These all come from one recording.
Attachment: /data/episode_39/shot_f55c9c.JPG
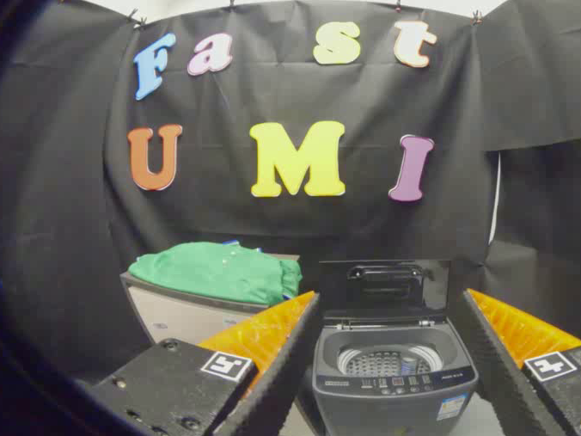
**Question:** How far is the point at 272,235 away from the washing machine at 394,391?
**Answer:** Around 781 millimeters, point to point.

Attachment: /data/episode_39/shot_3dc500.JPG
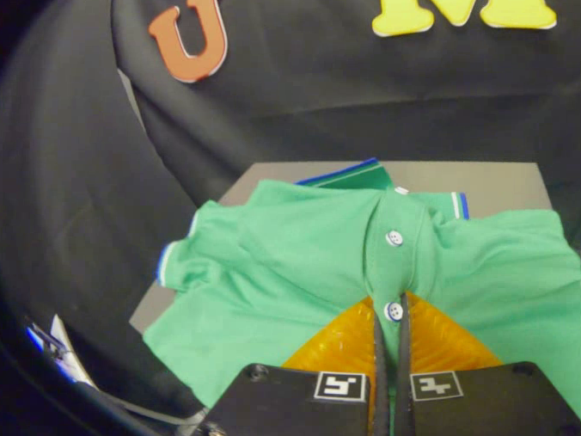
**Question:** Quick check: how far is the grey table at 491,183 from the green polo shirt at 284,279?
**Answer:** I'd say 210 millimeters.

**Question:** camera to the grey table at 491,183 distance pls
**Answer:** Looks like 209 millimeters.

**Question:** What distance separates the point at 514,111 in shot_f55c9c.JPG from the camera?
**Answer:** About 603 millimeters.

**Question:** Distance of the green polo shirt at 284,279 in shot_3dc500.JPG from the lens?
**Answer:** It's 185 millimeters away.

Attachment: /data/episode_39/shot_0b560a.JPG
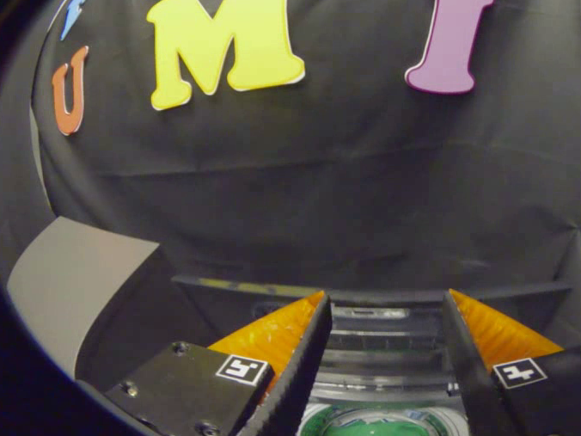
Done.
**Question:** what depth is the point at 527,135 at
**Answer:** 354 millimeters.

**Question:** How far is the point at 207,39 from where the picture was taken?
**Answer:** It's roughly 407 millimeters from the lens.

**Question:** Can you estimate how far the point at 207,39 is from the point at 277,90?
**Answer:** About 201 millimeters apart.

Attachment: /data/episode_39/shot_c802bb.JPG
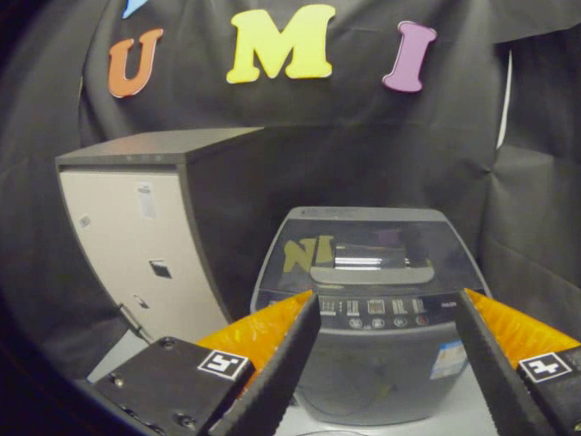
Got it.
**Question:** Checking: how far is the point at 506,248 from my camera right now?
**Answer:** Looks like 649 millimeters.

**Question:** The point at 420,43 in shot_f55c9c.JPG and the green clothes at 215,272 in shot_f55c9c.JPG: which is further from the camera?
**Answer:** The point at 420,43 in shot_f55c9c.JPG is further away.

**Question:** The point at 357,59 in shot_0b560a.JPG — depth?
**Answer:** It's 392 millimeters away.

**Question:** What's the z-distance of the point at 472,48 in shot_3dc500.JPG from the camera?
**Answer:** Roughly 337 millimeters.

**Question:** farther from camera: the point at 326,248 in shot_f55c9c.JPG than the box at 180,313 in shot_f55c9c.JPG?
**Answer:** Yep.

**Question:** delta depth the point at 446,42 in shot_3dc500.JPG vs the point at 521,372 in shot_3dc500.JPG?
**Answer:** About 304 millimeters.

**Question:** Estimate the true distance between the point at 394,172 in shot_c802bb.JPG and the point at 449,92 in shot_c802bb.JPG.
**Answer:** Best guess: 358 millimeters.

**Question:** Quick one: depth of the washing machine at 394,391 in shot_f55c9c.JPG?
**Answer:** About 448 millimeters from the camera.

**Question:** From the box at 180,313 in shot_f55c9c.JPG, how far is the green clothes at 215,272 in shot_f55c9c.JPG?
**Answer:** It comes to 142 millimeters.

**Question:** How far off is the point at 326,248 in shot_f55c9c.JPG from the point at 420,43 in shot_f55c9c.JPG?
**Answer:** They're about 1029 millimeters apart.

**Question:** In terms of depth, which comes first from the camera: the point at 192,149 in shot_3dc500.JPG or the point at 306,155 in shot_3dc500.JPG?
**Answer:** the point at 306,155 in shot_3dc500.JPG

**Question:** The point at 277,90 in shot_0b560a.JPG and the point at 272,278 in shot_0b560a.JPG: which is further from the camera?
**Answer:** I think the point at 272,278 in shot_0b560a.JPG.

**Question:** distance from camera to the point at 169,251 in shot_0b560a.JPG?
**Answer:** 831 millimeters from the camera.

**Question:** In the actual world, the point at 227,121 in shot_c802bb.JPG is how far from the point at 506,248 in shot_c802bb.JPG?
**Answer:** Looks like 990 millimeters.

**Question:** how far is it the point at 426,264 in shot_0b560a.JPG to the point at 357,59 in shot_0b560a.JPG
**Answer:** 578 millimeters

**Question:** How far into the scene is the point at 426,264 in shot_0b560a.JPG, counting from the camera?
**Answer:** Looks like 646 millimeters.

